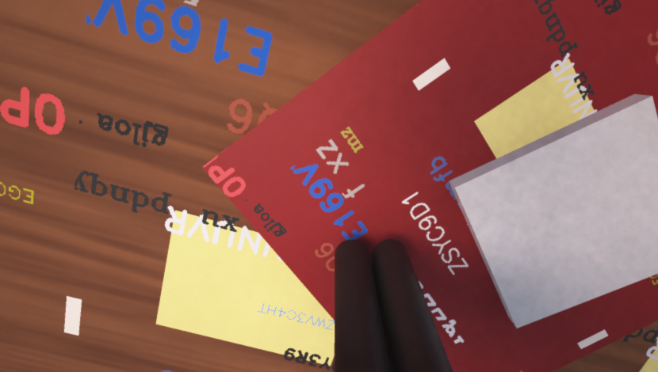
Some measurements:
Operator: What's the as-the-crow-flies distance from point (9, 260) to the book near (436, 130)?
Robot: 15.0 centimetres or so.
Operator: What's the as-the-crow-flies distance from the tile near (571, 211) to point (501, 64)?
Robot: 4.5 centimetres or so.
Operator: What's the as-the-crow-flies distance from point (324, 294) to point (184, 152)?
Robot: 6.3 centimetres or so.
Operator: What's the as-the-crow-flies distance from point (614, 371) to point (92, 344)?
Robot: 20.1 centimetres or so.
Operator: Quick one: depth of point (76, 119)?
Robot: It's 11.2 centimetres away.
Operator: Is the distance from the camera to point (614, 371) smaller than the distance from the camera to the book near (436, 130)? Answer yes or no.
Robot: no
